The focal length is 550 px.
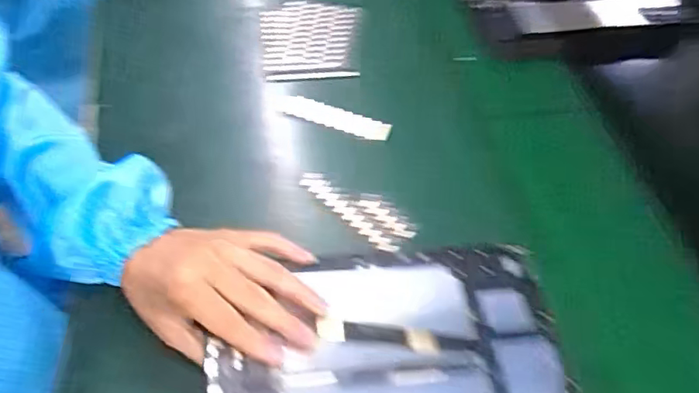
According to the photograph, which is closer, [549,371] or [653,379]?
[549,371]

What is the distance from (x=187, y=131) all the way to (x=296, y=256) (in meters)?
0.213

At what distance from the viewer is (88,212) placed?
0.367 meters

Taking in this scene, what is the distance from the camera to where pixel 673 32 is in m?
0.629

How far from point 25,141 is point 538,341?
15.06 inches

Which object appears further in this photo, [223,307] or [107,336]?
[107,336]

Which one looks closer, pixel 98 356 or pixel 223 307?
pixel 223 307

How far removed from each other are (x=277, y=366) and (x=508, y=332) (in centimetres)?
16.4

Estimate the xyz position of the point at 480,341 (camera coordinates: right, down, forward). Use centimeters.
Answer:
(9.0, 10.0, 38.7)

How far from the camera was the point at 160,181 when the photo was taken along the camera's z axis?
39.2 cm

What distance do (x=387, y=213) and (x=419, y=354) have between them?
5.34 inches

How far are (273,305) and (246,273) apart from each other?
28 mm

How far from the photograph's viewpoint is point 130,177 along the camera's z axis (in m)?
0.377

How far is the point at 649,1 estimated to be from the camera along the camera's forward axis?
0.652 m

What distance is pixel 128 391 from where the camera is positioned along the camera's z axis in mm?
384

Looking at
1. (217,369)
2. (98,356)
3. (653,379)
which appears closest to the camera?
(217,369)

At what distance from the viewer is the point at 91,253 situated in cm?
37.1

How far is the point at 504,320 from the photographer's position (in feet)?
1.307

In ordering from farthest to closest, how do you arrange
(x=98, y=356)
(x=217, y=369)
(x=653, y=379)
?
(x=653, y=379) > (x=98, y=356) > (x=217, y=369)

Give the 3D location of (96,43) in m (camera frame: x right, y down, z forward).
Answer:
(-0.285, -0.171, 0.593)

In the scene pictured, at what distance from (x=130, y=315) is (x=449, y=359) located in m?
0.233

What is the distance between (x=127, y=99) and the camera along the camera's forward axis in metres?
0.541

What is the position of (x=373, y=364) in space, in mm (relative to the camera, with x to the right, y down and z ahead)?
(15, 110, 363)
